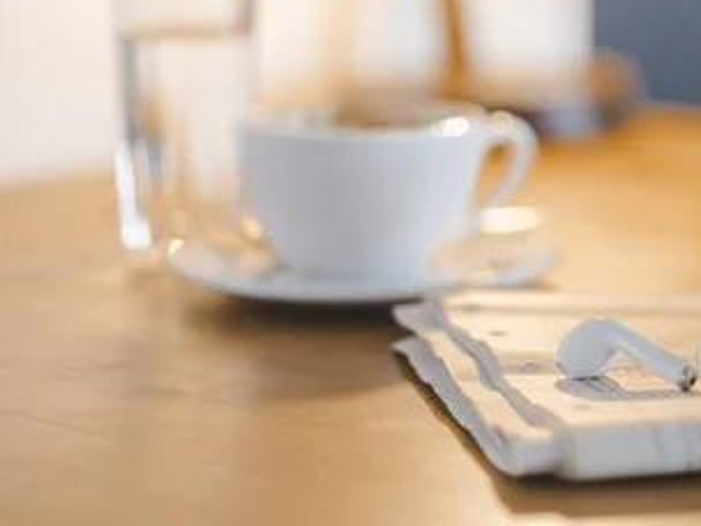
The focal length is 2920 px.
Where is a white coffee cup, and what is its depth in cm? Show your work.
Location: (374, 185)
Opposite edges: (243, 199), (531, 167)
Size in pixels = sqrt((531 - 243)^2 + (199 - 167)^2) = 290 px
Real size: about 11.0 cm
Distance = focal length * real size / size in pixels = 2920 * 11.0 / 290 = 110.8 cm
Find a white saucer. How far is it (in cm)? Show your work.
Location: (330, 289)
Opposite edges: (183, 275), (556, 257)
Size in pixels = sqrt((556 - 183)^2 + (275 - 257)^2) = 373 px
Real size: about 14.4 cm
Distance = focal length * real size / size in pixels = 2920 * 14.4 / 373 = 112.7 cm
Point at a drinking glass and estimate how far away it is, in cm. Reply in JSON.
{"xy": [183, 56], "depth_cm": 124.7}
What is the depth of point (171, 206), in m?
1.24
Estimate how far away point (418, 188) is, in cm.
110.7
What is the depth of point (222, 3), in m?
1.26
